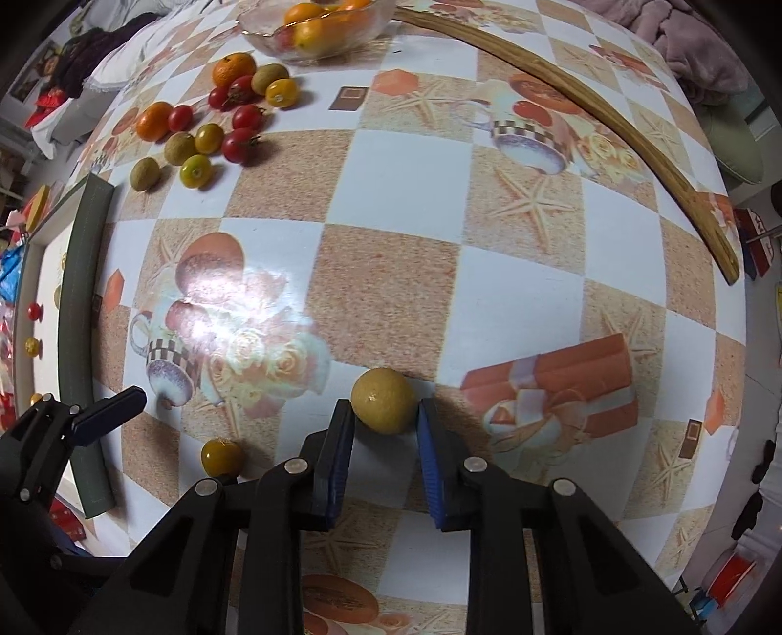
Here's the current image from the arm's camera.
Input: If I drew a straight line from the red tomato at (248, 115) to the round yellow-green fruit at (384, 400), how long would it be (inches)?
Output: 7.3 inches
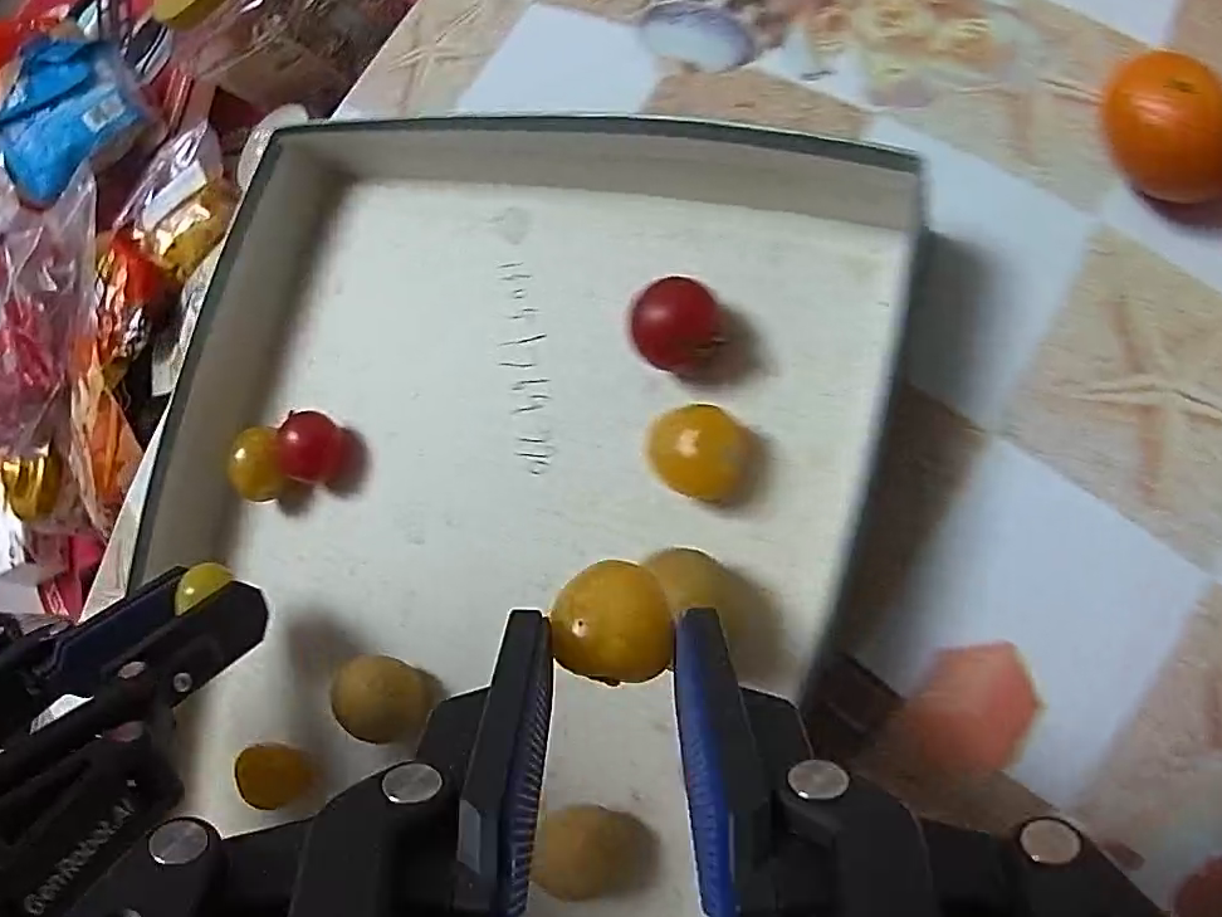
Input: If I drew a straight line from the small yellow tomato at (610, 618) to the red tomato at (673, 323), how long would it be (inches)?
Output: 3.2 inches
